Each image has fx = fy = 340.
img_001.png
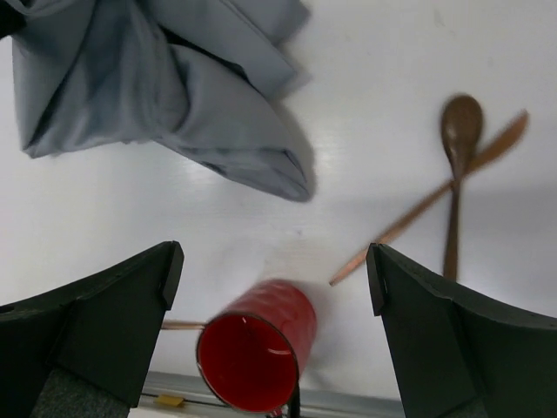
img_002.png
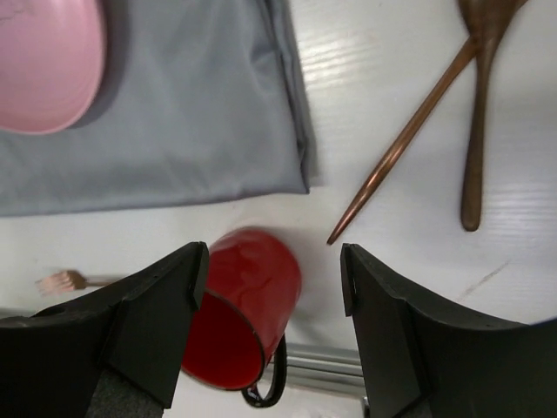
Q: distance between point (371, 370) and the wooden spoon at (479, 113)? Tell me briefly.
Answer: About 150 millimetres, straight-line.
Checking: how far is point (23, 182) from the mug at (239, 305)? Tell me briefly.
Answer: Looks like 305 millimetres.
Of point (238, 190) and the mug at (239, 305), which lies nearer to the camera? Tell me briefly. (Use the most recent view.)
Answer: The closer one is the mug at (239, 305).
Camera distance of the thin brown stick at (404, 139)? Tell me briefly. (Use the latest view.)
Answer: Close to 204 millimetres.
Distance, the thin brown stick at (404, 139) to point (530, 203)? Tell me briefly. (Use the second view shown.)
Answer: About 80 millimetres.
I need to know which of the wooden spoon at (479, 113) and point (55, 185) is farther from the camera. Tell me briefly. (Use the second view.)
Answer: That's point (55, 185).
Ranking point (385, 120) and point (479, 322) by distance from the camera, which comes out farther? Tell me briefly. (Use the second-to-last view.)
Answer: Point (385, 120) is farther.
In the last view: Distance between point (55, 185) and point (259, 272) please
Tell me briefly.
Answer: Estimated: 249 millimetres.
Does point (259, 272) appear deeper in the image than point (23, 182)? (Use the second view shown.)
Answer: No.
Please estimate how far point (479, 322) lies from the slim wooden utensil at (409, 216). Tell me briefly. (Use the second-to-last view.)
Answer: 237 millimetres
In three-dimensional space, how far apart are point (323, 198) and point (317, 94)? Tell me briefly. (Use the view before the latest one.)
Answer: About 93 millimetres apart.
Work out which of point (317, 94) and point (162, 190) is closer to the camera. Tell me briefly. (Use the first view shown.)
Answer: That's point (317, 94).
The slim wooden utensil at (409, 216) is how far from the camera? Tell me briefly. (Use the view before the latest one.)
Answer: 294 millimetres.
